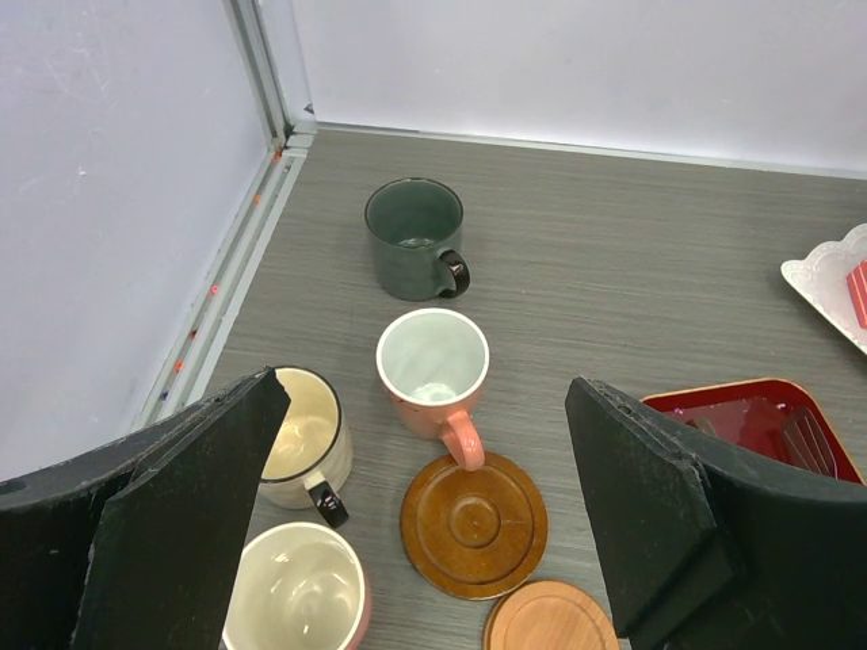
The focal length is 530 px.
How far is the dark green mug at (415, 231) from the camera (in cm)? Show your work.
Actual size ≈ 11.5 cm
Edge pixels: (410, 179), (422, 299)
Size in pixels = √((422 - 410)² + (299 - 179)²) = 121 px
Distance from the camera = focal length × actual size / size in pixels = 530 × 11.5 / 121 = 50.4 cm
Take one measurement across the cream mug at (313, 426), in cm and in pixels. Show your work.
Actual size ≈ 9.8 cm
Edge pixels: (302, 507), (320, 377)
Size in pixels = √((320 - 302)² + (507 - 377)²) = 131 px
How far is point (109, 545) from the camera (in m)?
0.072
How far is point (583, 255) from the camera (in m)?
0.564
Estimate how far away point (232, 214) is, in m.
0.640
